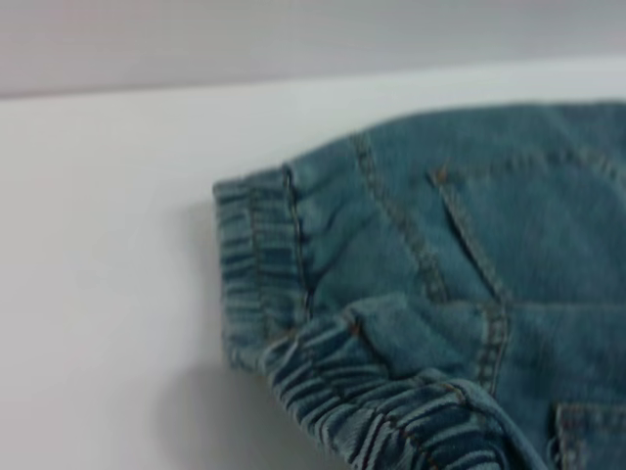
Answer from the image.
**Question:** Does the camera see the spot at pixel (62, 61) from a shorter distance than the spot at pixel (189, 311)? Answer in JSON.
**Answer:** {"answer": false}

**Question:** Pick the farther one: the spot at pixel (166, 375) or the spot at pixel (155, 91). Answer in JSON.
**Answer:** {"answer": "spot at pixel (155, 91)"}

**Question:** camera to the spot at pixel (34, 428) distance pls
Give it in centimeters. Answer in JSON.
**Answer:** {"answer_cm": 25.4}

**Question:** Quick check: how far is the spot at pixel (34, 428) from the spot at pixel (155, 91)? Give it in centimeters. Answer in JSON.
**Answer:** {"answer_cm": 21.0}

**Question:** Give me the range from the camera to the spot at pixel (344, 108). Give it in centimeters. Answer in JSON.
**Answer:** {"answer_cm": 37.5}

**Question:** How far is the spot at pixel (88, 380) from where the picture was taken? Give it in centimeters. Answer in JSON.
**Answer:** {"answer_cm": 26.7}

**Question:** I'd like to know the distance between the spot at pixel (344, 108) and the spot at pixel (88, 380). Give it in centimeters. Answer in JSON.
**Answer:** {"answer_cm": 21.8}

